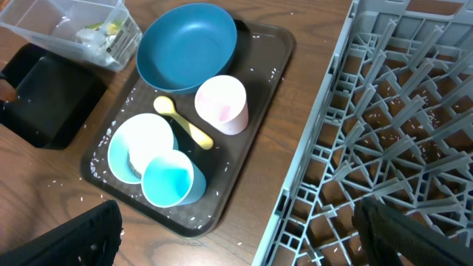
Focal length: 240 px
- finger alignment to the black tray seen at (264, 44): right 2.2 in, then up 1.3 in
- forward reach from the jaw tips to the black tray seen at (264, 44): 16.6 in
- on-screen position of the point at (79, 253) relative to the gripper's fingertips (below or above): below
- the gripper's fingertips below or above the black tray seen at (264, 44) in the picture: below
